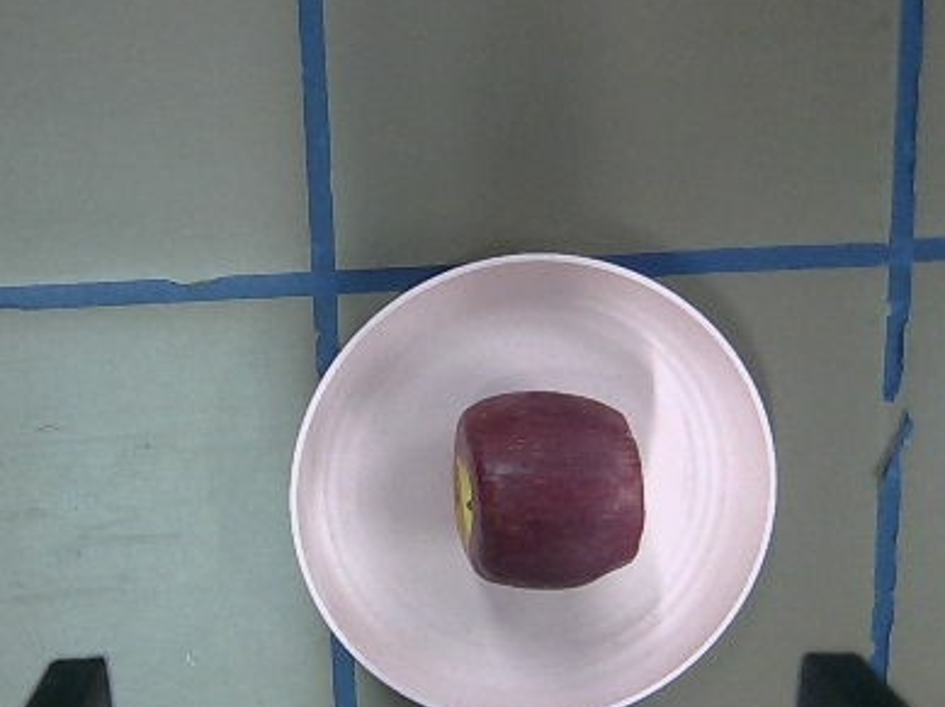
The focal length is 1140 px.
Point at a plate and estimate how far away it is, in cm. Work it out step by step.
Position in the image: (487, 654)
Endpoints: (292, 490), (773, 490)
Span in the image = 773 − 292 = 481 px
Actual span ≈ 19.5 cm
Distance = focal length × actual span ÷ span in the image = 1140 × 19.5 ÷ 481 = 46.2 cm
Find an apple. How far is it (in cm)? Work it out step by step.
Position in the image: (547, 462)
Endpoints: (549, 392), (549, 586)
Span in the image = 586 − 392 = 194 px
Actual span ≈ 7.3 cm
Distance = focal length × actual span ÷ span in the image = 1140 × 7.3 ÷ 194 = 42.9 cm
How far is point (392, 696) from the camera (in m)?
0.503
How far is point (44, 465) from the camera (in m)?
0.478
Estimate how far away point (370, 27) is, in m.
0.447
